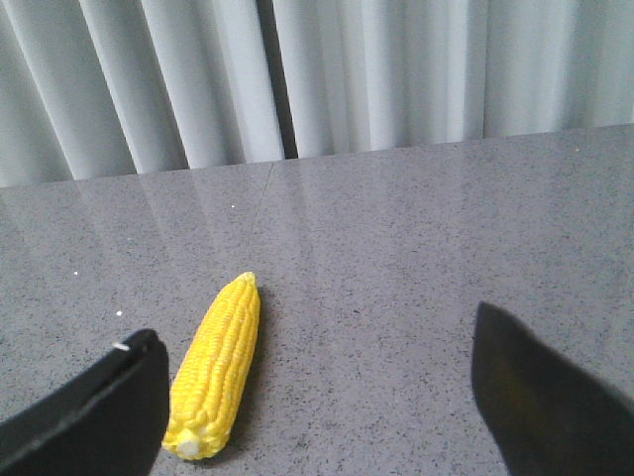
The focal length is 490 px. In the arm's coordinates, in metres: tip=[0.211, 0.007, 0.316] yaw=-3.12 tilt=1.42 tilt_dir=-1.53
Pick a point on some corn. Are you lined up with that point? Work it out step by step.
Corn: pixel (210, 379)
Spot straight below the gripper: below the picture
Error right in the picture ≈ -0.100 m
Error up in the picture ≈ 0.151 m
Picture right, in the arm's axes = (cos(yaw), sin(yaw)) = (cos(-3.12), sin(-3.12)) = (-1.000, -0.022)
Picture up, in the arm's axes = (-sin(yaw), cos(yaw)) = (0.022, -1.000)
Move = error right × picture right + error up × picture up = -0.100 × (-1.000, -0.022) + 0.151 × (0.022, -1.000) = (0.103, -0.149) m
Target = tip + move = (0.211, 0.007) + (0.103, -0.149) = (0.314, -0.142) m
Length of the move = √(0.103² + (-0.149)²) = 0.181 m
Lined up (within 0.02 m)? 0.181 ≥ 0.02, so no
